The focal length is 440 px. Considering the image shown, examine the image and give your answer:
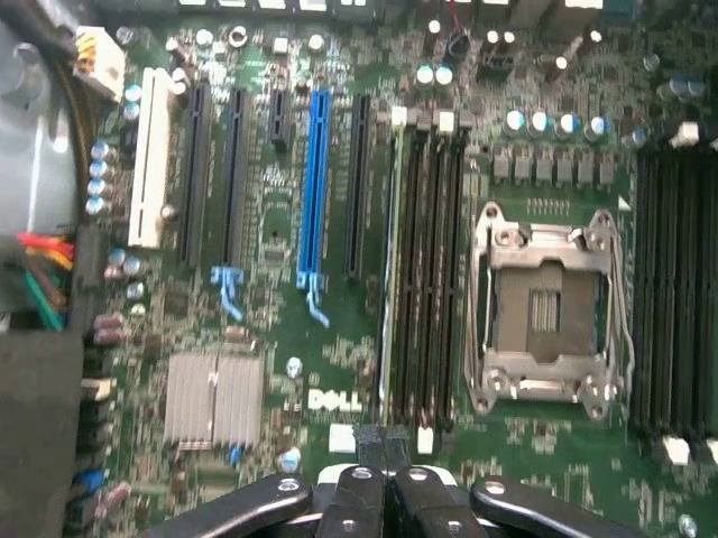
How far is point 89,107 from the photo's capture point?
0.22m

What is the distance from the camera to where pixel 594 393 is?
0.689 ft

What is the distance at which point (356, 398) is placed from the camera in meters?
0.22

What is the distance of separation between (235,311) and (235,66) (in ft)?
0.41

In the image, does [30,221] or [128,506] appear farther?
[128,506]

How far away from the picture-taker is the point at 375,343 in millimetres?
218

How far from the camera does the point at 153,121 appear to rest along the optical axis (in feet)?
0.70

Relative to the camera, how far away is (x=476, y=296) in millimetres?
217

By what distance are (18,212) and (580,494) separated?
0.950 ft

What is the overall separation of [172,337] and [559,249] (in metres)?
0.20

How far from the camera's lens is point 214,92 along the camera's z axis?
8.90 inches

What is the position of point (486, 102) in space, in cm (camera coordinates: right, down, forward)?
(6.5, -8.7, 22.3)

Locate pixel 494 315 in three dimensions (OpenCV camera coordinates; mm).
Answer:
(66, 20, 216)

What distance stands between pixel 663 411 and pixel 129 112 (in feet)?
0.98

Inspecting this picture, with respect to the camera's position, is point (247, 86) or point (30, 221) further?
point (247, 86)

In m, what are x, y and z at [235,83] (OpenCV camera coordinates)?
(-0.063, -0.098, 0.226)

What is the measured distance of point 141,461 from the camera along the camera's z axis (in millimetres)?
218

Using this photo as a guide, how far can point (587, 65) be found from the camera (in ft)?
0.73

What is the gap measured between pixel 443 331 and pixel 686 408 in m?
0.12

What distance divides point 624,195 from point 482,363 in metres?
0.11
